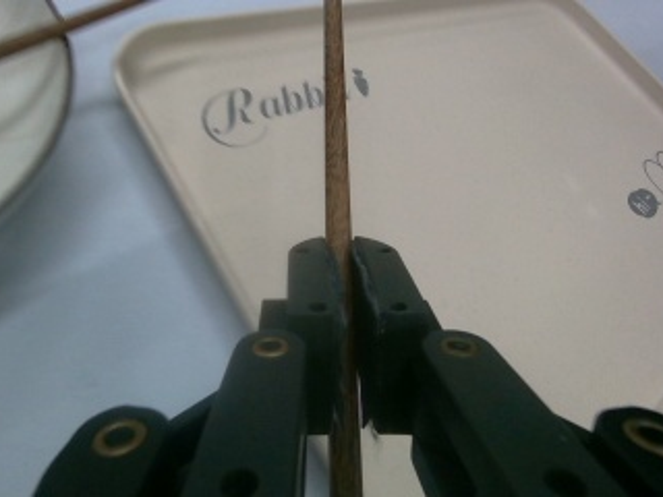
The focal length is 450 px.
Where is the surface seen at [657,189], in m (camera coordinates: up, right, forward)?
(0.038, 0.212, 0.308)

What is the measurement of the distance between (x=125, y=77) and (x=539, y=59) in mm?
285

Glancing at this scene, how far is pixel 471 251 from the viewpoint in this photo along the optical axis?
0.218 m

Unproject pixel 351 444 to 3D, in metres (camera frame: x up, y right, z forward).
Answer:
(-0.036, 0.004, 0.084)

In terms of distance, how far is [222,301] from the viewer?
0.526 ft

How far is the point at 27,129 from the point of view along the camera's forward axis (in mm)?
145

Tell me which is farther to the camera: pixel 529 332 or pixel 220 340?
pixel 529 332

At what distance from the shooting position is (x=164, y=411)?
0.137 metres

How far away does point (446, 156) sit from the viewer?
243 millimetres

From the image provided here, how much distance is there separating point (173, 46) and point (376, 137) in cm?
10.6

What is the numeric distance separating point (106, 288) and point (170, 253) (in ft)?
0.083

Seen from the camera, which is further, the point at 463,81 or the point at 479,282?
the point at 463,81

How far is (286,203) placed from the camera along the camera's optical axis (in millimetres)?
189

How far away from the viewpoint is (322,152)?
0.211 meters

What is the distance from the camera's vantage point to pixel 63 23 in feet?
0.499

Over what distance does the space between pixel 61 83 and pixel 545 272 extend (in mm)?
225

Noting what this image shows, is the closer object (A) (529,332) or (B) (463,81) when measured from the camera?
(A) (529,332)

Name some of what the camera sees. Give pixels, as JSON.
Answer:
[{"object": "chopstick", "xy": [334, 156]}]
